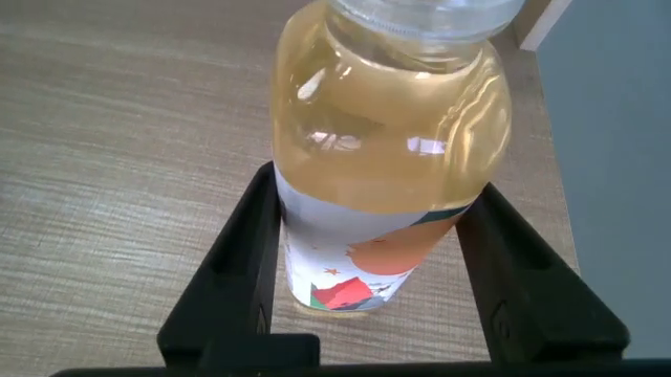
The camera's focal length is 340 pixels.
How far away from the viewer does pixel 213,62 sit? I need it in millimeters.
301mm.

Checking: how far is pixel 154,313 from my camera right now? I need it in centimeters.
20cm.

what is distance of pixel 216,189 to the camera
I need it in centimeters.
24cm.

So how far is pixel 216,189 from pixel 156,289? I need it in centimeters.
7cm.

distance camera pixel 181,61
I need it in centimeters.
30cm.

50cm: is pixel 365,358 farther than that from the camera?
No.

